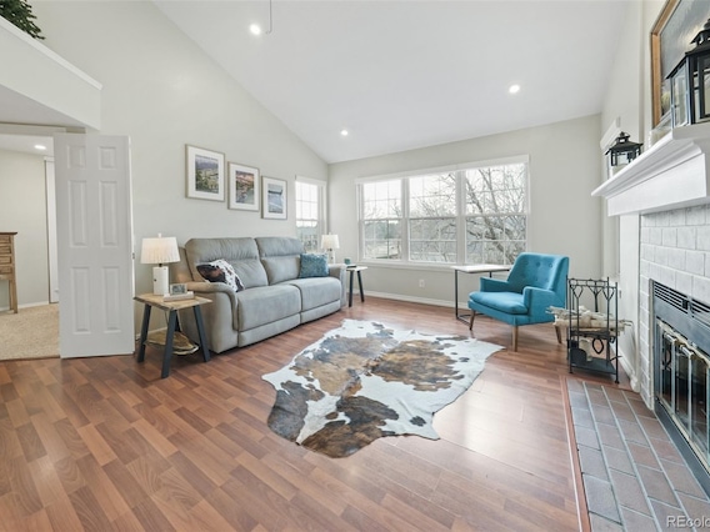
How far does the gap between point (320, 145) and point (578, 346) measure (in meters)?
4.63

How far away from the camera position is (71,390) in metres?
2.16

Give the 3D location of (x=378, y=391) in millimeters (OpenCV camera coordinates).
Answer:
(159, 884, 2165)

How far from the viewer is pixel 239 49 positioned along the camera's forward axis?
11.9 feet

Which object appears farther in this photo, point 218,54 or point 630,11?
point 218,54

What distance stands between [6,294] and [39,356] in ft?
8.57

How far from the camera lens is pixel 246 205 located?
4.44 metres

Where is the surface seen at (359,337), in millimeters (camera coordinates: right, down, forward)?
(41, 775, 3313)

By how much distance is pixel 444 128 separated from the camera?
172 inches

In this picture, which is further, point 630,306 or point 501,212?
point 501,212

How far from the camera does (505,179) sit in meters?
4.35

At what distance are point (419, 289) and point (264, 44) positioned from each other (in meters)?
3.92

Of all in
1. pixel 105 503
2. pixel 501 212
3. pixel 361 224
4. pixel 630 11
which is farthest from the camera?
pixel 361 224

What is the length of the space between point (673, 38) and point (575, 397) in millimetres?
2232

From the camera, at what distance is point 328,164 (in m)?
5.91

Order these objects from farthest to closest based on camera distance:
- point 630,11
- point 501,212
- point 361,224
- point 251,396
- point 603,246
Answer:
point 361,224
point 501,212
point 603,246
point 630,11
point 251,396

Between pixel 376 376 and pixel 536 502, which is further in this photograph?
pixel 376 376

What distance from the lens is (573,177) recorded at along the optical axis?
12.6 ft

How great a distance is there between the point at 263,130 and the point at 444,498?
483 centimetres

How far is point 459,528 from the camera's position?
1160 mm

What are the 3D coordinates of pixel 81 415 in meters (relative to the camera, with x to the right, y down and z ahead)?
(-1.70, 0.93, 1.86)

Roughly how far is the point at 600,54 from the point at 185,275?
4.74 metres

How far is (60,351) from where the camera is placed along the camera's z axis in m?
2.74
